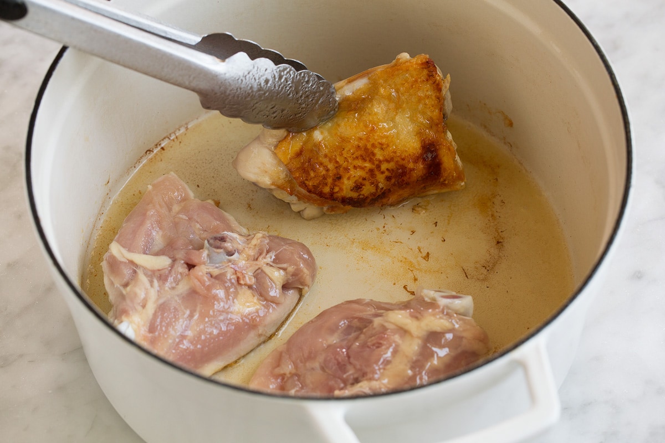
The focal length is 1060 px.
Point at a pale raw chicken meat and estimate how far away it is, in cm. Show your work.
Location: (376, 346)
Edges: (254, 375), (481, 329)
Size in the image = √((481 − 254)² + (375 − 329)²) = 232 px
Physical size ≈ 10.7 cm
Depth = focal length × physical size / size in the image = 1060 × 10.7 / 232 = 48.9 cm
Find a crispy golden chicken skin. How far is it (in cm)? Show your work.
Location: (365, 145)
Edges: (259, 185), (449, 111)
Size in the image = √((449 − 259)² + (185 − 111)²) = 204 px
Physical size ≈ 10.3 cm
Depth = focal length × physical size / size in the image = 1060 × 10.3 / 204 = 53.5 cm
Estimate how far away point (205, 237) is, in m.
0.529
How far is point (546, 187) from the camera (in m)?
0.573
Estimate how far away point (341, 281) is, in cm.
54.4
